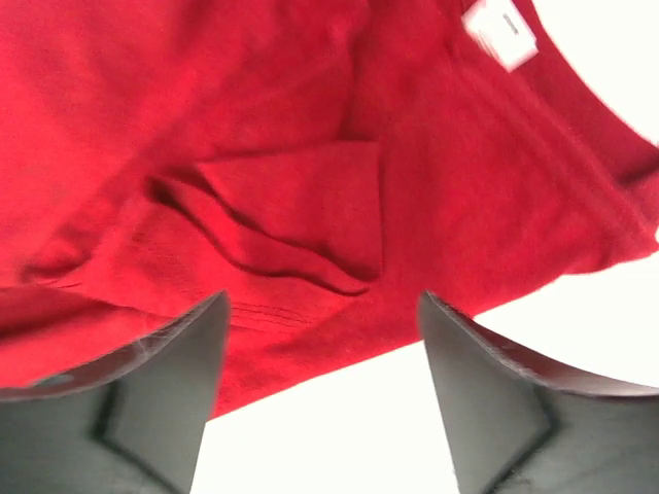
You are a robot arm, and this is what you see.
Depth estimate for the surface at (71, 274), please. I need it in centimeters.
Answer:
18.8
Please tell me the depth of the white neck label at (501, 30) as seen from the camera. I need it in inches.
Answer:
6.3
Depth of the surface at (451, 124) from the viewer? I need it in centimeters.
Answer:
16.7
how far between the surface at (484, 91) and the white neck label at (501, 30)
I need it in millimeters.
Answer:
23
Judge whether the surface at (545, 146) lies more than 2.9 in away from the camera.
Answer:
Yes.
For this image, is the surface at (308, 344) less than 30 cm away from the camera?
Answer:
Yes.
